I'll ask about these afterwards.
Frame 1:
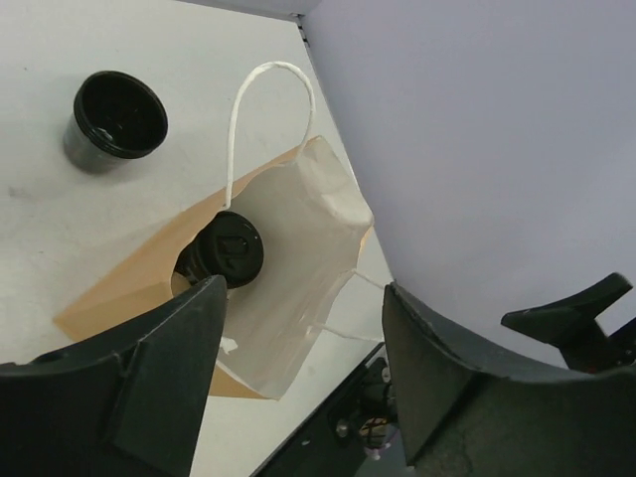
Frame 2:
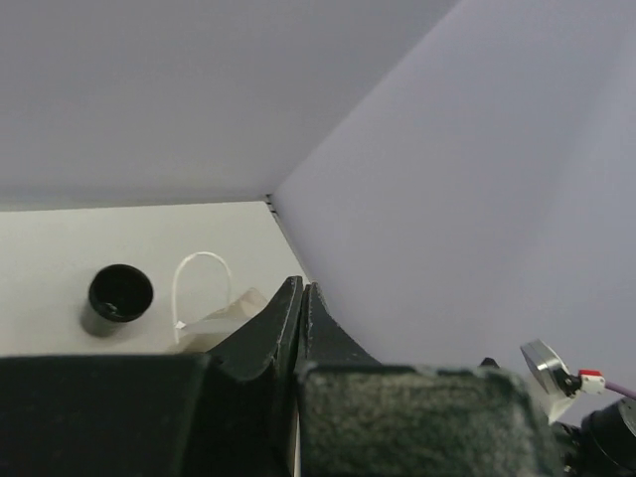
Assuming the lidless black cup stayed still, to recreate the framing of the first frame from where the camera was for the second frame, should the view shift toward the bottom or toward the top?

toward the bottom

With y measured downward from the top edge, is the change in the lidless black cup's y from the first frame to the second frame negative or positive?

positive

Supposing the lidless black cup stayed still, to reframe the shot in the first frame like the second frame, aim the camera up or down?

up

